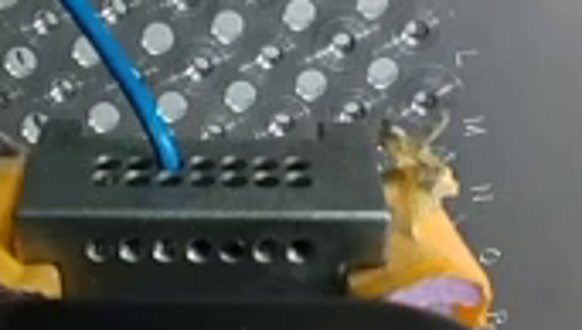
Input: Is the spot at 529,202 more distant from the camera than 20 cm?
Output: Yes
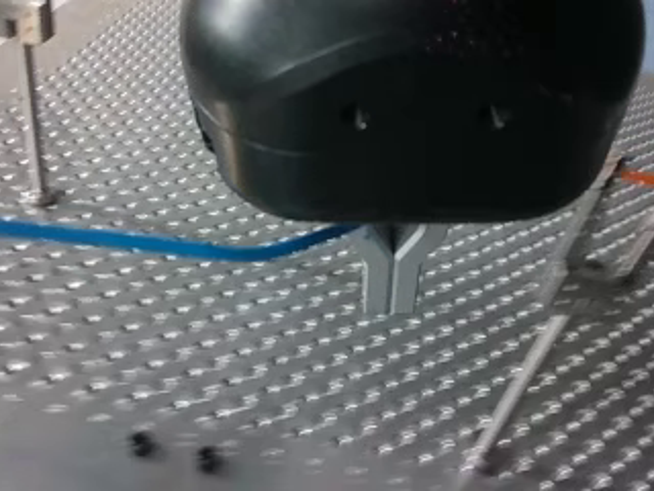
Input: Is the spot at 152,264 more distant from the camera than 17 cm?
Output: Yes
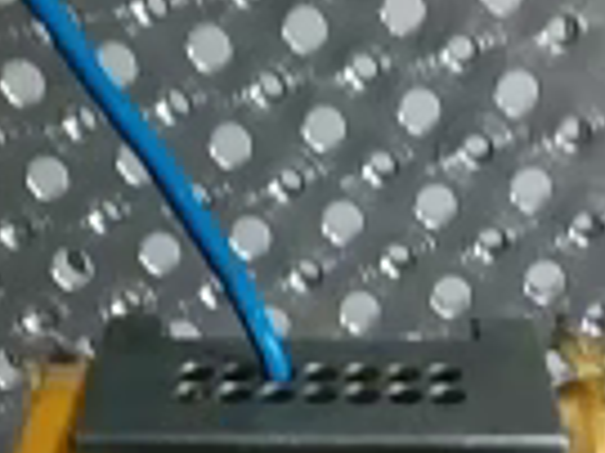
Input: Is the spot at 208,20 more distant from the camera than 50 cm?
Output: No
